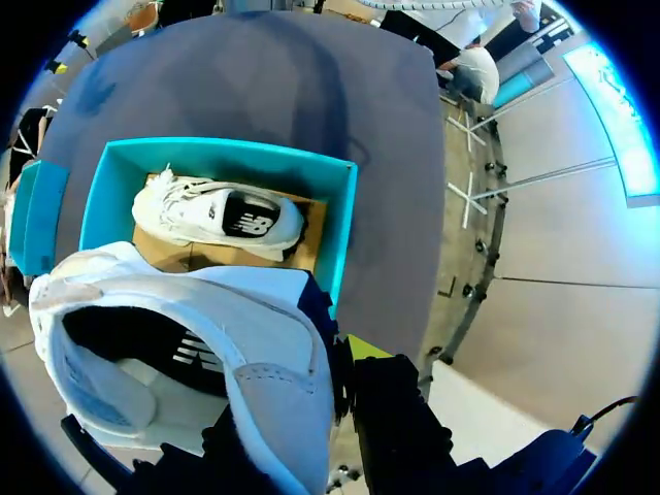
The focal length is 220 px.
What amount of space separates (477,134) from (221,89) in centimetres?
200.6

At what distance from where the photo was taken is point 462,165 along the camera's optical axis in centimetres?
132.5

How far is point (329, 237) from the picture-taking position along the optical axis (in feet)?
0.92

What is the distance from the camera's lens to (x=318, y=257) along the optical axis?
0.34 metres

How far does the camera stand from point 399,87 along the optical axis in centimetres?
39.5

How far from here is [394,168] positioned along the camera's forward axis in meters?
0.38

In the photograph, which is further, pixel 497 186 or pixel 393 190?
pixel 497 186

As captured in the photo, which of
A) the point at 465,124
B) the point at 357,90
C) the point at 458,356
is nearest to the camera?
the point at 357,90

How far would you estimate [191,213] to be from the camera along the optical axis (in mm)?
227

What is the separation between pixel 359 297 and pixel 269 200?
21.5 centimetres

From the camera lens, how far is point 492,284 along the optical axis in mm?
1201

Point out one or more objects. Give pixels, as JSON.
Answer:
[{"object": "pale grey-and-white shoe", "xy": [206, 362]}]

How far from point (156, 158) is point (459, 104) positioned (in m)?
2.18

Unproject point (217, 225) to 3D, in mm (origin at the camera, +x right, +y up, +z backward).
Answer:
(-124, 30, -221)

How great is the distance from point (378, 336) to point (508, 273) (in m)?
1.32

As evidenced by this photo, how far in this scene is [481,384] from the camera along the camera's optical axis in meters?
0.85

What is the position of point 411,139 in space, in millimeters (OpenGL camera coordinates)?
(177, 238, -392)

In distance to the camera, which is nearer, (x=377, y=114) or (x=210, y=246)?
(x=210, y=246)
